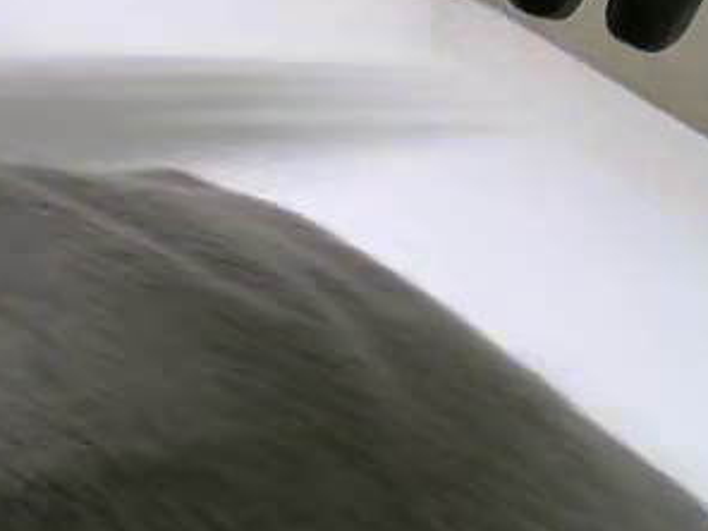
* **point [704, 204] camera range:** 0.572 metres
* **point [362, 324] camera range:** 0.343 metres
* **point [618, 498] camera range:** 0.311 metres
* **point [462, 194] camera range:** 0.480 metres
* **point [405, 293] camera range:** 0.376 metres
